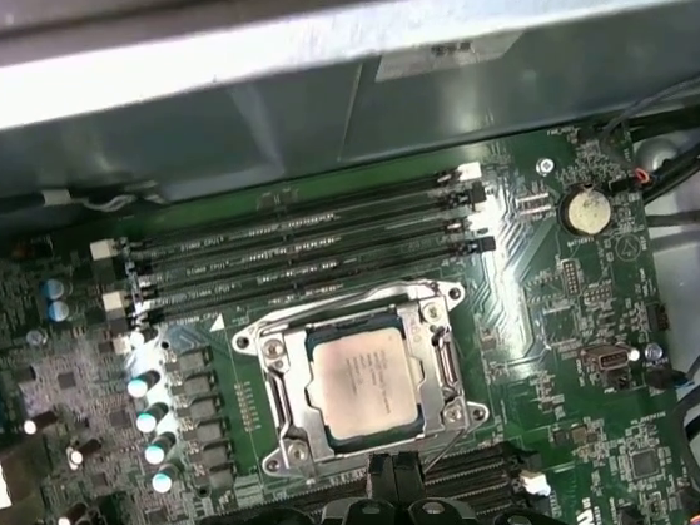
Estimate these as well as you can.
(1) Distance of the metal-framed socket near (277, 405) relative to the silvery square cpu near (365, 389) in m?
Solution: 0.039
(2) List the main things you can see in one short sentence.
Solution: There is a circuit board with a processor in a metal frame, memory slots, a round coin battery, some cables and a dark gripper.
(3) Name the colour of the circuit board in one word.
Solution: Green
(4) distance from camera to the spot at (16, 385) in m?
Solution: 0.209
(5) Depth of the silvery square cpu near (365, 389) from the viewer in m?
Solution: 0.211
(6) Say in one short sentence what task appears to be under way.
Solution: A gripper seems to be working over a computer motherboard, perhaps to install or remove a part.
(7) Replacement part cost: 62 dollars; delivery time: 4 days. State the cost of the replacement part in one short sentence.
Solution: The replacement part costs 62 dollars.
